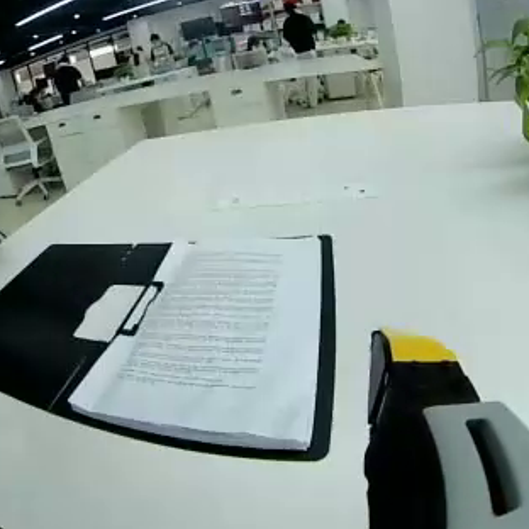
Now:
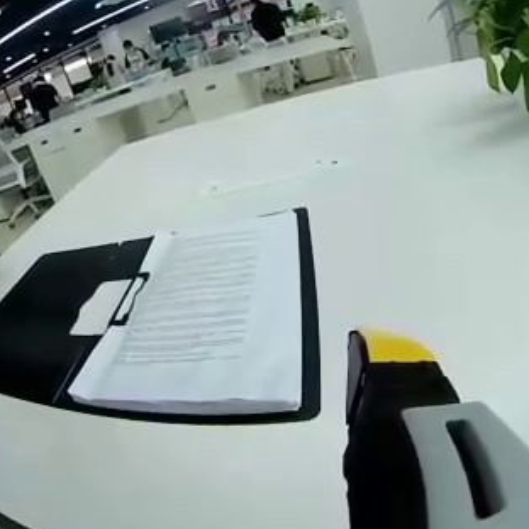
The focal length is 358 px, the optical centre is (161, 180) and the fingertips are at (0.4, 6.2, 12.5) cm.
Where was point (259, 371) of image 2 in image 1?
[272, 406]
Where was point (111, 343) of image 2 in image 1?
[117, 354]
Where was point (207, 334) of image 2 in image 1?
[220, 360]
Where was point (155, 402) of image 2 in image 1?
[160, 424]
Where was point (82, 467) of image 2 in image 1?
[77, 483]
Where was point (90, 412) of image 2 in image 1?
[90, 425]
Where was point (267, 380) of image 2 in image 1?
[278, 416]
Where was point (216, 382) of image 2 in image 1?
[226, 411]
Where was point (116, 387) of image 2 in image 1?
[119, 402]
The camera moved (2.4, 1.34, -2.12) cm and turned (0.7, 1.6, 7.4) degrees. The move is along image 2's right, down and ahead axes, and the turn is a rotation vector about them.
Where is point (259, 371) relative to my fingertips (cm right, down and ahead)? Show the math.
Match in image 1: (272, 406)
Lens distortion: too large to triangulate
Estimated depth ≈ 25.3 cm
Right of the camera ≈ 7.9 cm
Down from the camera ≈ 15.5 cm
From the fingertips = (right, down, depth) - fingertips = (7.9, 15.5, 25.3) - (0.4, 6.2, 12.5) = (7.5, 9.3, 12.8) cm
Would closing now pinch that exact spot? no
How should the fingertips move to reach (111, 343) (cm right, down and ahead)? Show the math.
Match in image 1: (117, 354)
Lens distortion: too large to triangulate
Estimated depth ≈ 35.6 cm
Right of the camera ≈ -5.5 cm
Down from the camera ≈ 17.6 cm
From the fingertips = (right, down, depth) - fingertips = (-5.5, 17.6, 35.6) - (0.4, 6.2, 12.5) = (-5.9, 11.4, 23.1) cm
Would closing now pinch that exact spot? no
